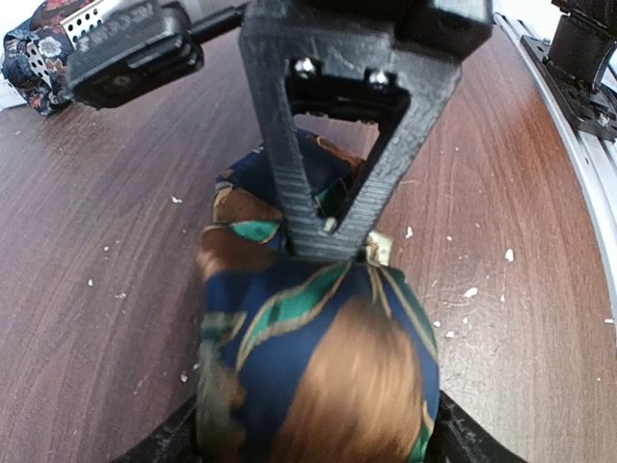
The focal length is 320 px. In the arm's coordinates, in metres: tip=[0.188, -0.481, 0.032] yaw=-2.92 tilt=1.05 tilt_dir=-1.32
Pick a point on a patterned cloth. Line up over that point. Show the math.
Patterned cloth: pixel (317, 357)
Where the gripper would land: (320, 409)
Error right in the image ≈ 0.001 m
Error up in the image ≈ 0.007 m
Image right, in the arm's axes = (cos(yaw), sin(yaw)) = (cos(-2.92), sin(-2.92)) = (-0.976, -0.220)
Image up, in the arm's axes = (-sin(yaw), cos(yaw)) = (0.220, -0.976)
Move = error right × image right + error up × image up = 0.001 × (-0.976, -0.220) + 0.007 × (0.220, -0.976) = (0.001, -0.007) m
Goal = tip + move = (0.188, -0.481) + (0.001, -0.007) = (0.189, -0.488) m
Length of the move = √(0.001² + (-0.007)²) = 0.007 m
Lined up already (within 0.02 m)? 0.007 < 0.02, so yes
